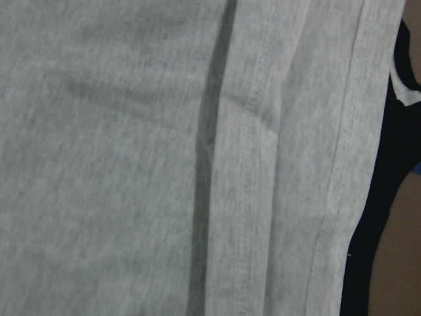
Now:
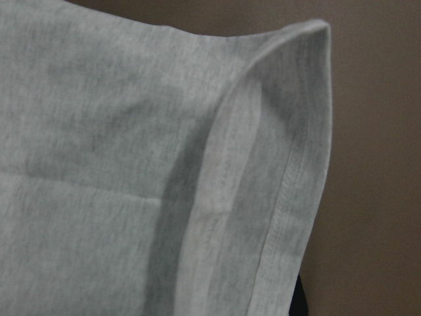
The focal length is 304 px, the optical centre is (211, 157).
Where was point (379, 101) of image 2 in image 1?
out of view
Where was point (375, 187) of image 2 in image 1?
out of view
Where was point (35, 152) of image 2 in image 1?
out of view
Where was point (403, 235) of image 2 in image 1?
out of view
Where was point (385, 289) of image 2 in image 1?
out of view
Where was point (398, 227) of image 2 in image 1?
out of view
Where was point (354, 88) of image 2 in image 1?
out of view
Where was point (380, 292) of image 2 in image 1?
out of view
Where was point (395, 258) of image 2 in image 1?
out of view
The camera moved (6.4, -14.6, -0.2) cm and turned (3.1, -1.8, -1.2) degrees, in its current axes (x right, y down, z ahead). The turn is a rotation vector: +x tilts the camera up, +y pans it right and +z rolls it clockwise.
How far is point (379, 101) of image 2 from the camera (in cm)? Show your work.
Same point in image 1: out of view, so can't triangulate
Estimated depth ≈ 20.2 cm
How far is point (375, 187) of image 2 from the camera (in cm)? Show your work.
Same point in image 1: out of view, so can't triangulate
Estimated depth ≈ 19.3 cm
